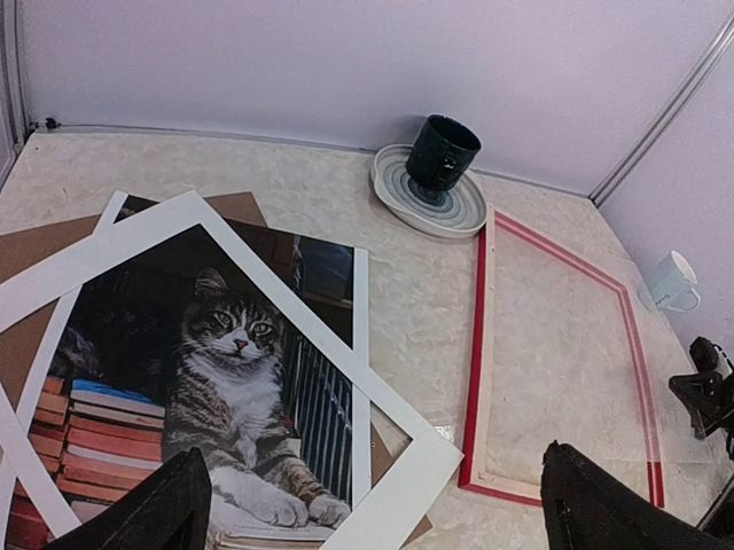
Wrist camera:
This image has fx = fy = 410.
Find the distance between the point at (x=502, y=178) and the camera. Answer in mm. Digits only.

771

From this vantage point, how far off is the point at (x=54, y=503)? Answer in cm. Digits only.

19.7

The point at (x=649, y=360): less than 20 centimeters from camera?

No.

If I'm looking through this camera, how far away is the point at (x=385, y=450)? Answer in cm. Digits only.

32.7

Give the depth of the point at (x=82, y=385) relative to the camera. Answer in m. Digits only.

0.261

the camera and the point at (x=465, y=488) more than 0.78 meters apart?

No.

